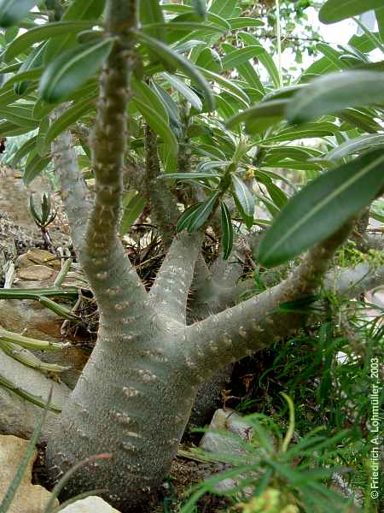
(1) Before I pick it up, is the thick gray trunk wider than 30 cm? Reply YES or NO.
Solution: NO.
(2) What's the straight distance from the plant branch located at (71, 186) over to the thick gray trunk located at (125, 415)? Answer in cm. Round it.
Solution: Approx. 29 cm.
